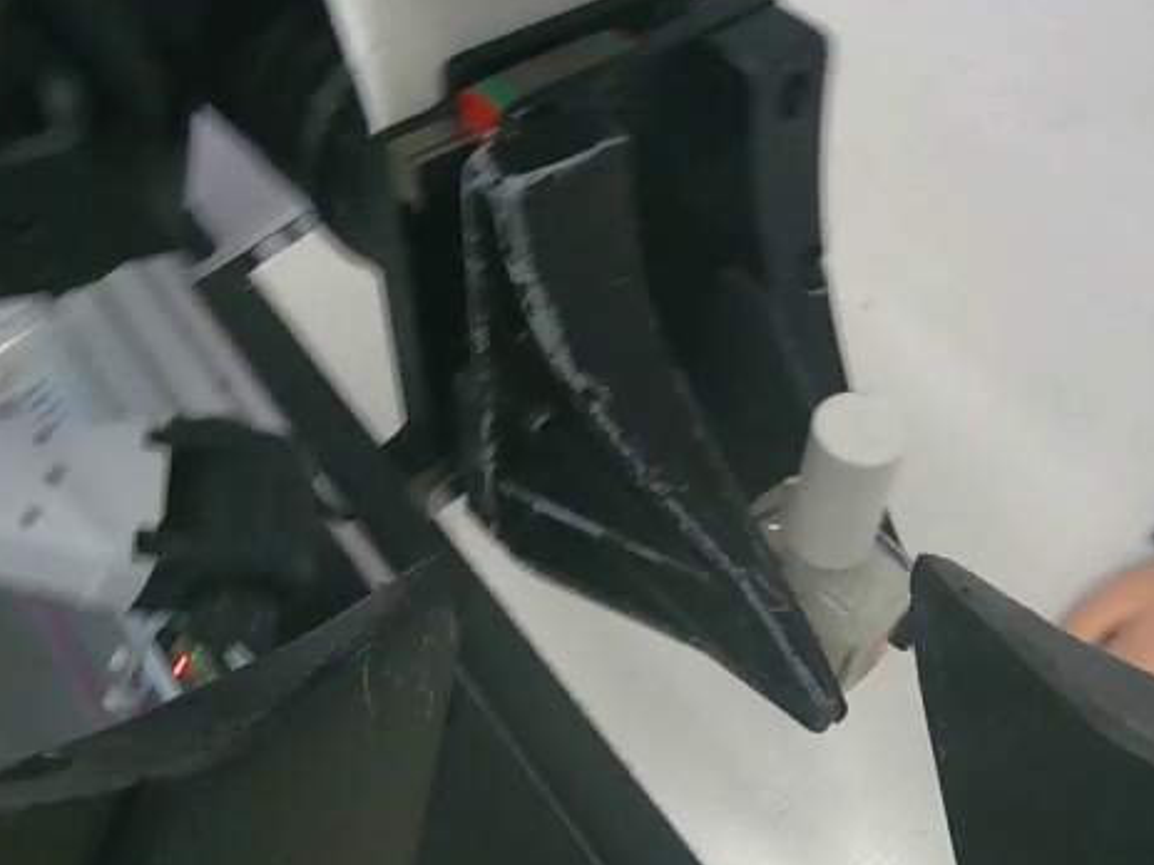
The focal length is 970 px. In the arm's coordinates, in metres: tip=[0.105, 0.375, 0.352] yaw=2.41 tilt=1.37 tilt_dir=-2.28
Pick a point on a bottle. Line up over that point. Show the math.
Bottle: pixel (834, 520)
Spot straight below the gripper: (707, 660)
Offset right in the picture ~ 0.025 m
Offset up in the picture ~ 0.013 m
Picture right, in the arm's axes = (cos(yaw), sin(yaw)) = (cos(2.41), sin(2.41)) = (-0.744, 0.668)
Picture up, in the arm's axes = (-sin(yaw), cos(yaw)) = (-0.668, -0.744)
Move = offset right * picture right + offset up * picture up = 0.025 * (-0.744, 0.668) + 0.013 * (-0.668, -0.744) = (-0.027, 0.007) m
Goal = tip + move = (0.105, 0.375) + (-0.027, 0.007) = (0.078, 0.382) m
Distance to move = sqrt((-0.027)**2 + 0.007**2) = 0.028 m
Lined up before the move (within 0.02 m)? 0.028 >= 0.02, so no
